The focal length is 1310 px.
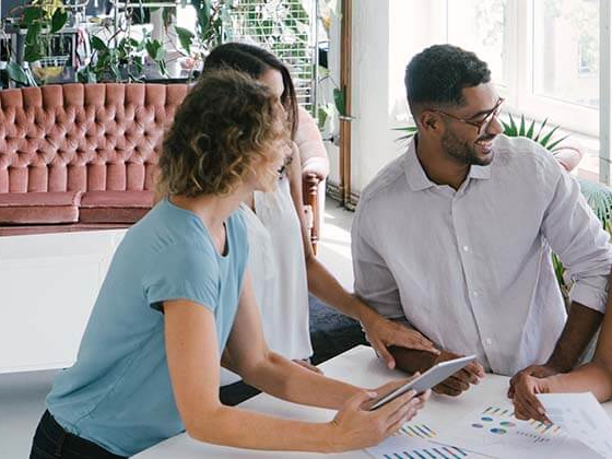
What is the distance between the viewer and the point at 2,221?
24.8ft

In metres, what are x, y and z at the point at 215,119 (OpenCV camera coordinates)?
(-0.16, -0.20, 2.35)

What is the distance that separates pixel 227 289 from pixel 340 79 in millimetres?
7054

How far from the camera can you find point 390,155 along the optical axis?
8.88 m

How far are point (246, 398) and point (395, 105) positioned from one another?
5.53m

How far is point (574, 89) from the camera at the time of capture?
24.0ft

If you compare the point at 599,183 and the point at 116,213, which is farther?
the point at 116,213

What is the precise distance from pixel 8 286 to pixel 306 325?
216cm

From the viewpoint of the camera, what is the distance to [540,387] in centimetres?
283

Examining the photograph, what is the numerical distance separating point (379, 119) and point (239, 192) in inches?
262

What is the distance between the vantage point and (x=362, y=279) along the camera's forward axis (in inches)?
133

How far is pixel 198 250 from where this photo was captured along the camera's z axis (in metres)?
2.37

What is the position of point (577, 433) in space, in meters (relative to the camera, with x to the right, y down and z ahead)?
(0.52, 0.39, 2.48)

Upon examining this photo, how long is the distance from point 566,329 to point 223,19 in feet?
19.7

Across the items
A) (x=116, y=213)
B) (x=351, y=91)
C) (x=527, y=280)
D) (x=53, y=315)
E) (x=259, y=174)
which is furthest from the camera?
(x=351, y=91)

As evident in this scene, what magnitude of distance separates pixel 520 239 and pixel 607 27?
118 inches

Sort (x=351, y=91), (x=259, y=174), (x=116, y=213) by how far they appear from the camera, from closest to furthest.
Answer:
(x=259, y=174)
(x=116, y=213)
(x=351, y=91)

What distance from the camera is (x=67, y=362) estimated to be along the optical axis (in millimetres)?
5469

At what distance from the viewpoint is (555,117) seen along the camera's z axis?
7401mm

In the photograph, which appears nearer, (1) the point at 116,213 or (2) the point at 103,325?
(2) the point at 103,325

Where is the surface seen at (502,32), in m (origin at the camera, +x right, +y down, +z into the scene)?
(1.22, -1.23, 8.14)

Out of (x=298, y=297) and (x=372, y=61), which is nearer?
(x=298, y=297)

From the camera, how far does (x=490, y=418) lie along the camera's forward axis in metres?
2.74
